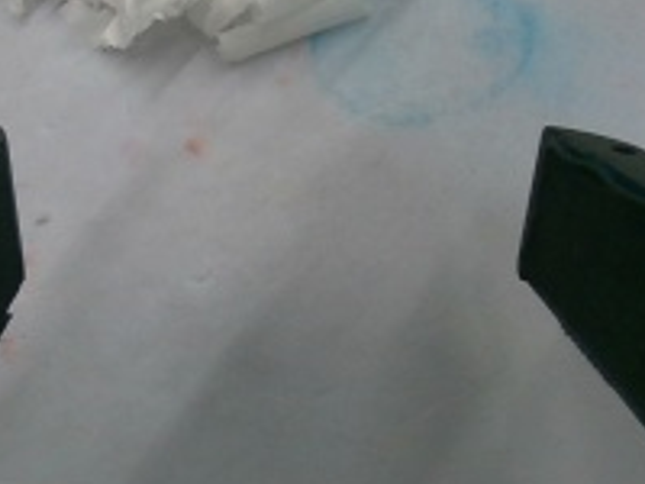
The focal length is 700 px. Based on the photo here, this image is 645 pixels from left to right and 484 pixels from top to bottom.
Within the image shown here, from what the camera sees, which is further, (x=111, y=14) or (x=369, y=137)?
(x=111, y=14)

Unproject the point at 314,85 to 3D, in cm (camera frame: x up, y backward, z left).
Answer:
(3.3, -14.7, 0.2)

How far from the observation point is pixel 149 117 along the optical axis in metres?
0.150

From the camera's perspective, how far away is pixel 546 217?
98mm

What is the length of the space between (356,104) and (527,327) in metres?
0.055

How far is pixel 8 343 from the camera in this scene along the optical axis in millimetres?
132

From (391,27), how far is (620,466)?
9.3 cm

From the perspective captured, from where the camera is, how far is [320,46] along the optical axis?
0.151 meters

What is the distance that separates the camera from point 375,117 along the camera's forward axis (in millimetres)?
142

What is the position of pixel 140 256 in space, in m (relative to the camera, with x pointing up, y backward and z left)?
(-0.003, -0.136, 0.036)

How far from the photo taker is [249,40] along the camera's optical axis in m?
0.153

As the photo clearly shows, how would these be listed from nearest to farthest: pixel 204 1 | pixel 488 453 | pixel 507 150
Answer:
pixel 488 453 < pixel 507 150 < pixel 204 1

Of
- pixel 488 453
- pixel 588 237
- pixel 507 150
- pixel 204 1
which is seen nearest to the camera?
pixel 588 237

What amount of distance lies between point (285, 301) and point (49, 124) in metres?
0.072

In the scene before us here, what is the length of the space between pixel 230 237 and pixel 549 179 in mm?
62

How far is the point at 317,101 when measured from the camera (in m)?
0.145

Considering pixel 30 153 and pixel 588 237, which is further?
pixel 30 153

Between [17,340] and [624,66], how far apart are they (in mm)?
128

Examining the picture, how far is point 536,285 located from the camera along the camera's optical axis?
11.0 cm

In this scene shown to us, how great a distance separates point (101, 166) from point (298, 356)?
0.201ft

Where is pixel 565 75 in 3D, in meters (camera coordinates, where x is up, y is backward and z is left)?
(0.032, -0.139, -0.046)

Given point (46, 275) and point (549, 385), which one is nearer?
point (549, 385)

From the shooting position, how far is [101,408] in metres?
0.124
